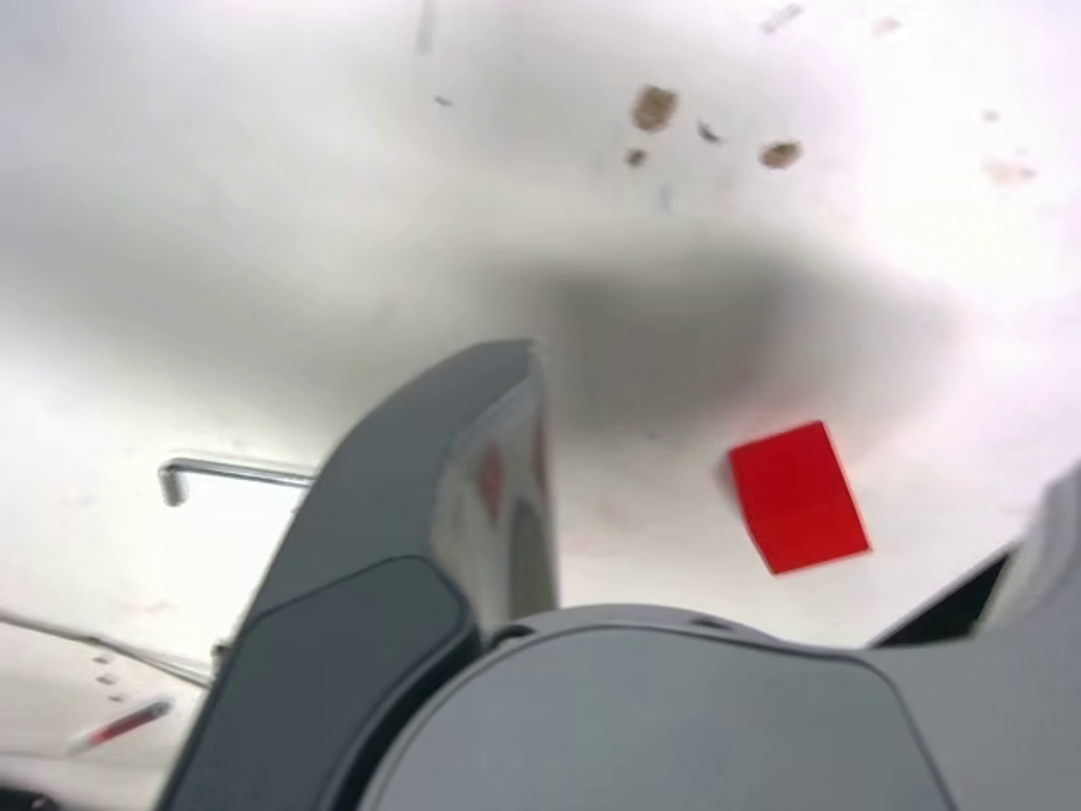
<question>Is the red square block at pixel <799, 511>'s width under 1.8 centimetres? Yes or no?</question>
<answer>No</answer>
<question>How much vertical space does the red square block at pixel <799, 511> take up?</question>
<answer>3.8 centimetres</answer>
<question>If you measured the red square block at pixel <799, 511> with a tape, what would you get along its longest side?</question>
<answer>5.4 centimetres</answer>
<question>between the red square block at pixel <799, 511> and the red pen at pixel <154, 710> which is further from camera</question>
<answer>The red pen</answer>
